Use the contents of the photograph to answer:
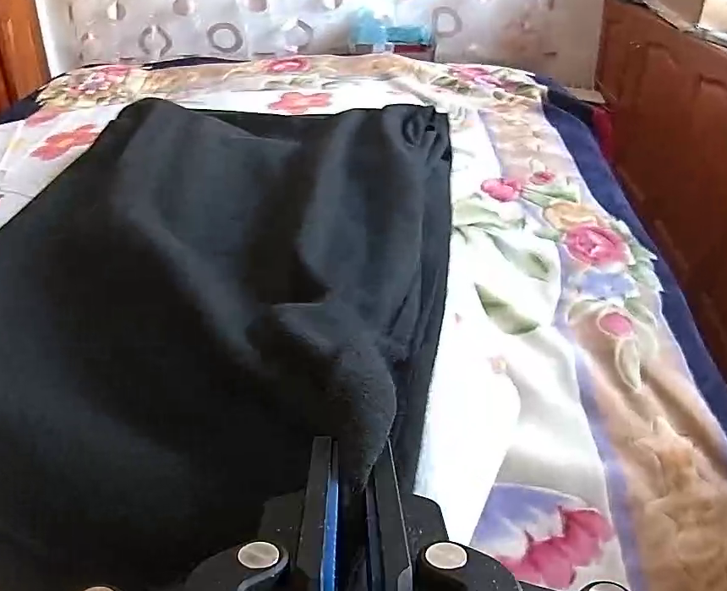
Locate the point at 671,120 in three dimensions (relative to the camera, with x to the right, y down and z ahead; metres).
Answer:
(0.980, -0.570, 1.413)

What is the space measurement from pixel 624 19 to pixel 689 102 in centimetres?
55.9

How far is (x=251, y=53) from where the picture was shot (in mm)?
2023

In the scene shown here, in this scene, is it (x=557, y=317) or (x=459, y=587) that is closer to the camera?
(x=459, y=587)

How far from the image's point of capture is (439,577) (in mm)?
70

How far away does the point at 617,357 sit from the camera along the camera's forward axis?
23.72 inches

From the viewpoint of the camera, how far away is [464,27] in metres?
1.891

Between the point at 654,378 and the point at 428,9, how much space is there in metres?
1.785

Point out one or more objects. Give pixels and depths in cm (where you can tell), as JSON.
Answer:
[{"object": "floral blanket", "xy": [565, 273], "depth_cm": 73.9}, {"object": "garment", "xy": [150, 298]}]

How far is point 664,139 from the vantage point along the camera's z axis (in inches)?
57.72

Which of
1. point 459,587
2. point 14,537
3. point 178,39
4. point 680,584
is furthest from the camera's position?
point 178,39

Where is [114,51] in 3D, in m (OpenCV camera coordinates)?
(-1.104, -1.111, 2.006)

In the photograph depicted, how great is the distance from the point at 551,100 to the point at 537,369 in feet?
3.120

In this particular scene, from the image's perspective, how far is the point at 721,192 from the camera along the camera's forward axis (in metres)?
1.187

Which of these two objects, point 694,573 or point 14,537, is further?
point 694,573

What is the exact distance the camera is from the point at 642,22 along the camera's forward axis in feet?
4.935

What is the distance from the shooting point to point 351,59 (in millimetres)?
1463

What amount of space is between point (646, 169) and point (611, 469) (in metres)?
1.478
